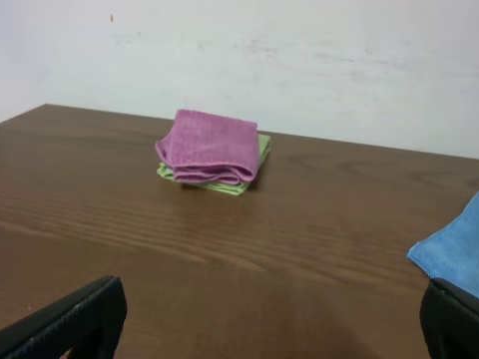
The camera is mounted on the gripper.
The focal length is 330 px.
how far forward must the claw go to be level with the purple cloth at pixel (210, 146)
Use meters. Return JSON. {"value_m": 0.33}
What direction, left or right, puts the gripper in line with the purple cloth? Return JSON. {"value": "left"}
